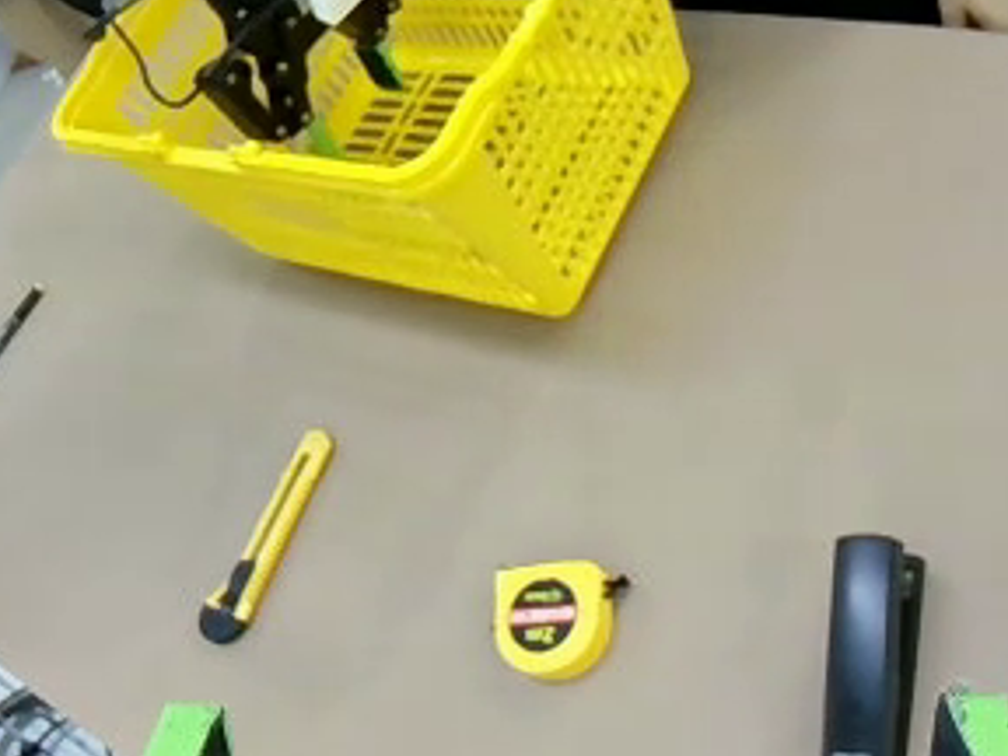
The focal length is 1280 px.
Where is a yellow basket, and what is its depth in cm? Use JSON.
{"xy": [481, 183], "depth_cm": 61.4}
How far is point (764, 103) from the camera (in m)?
0.76
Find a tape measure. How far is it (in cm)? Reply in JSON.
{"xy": [551, 614], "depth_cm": 62.5}
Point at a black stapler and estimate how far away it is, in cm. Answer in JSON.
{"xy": [876, 579], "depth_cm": 52.3}
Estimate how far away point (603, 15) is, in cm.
67.1
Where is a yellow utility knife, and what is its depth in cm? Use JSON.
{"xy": [232, 607], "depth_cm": 73.2}
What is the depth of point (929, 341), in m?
0.64
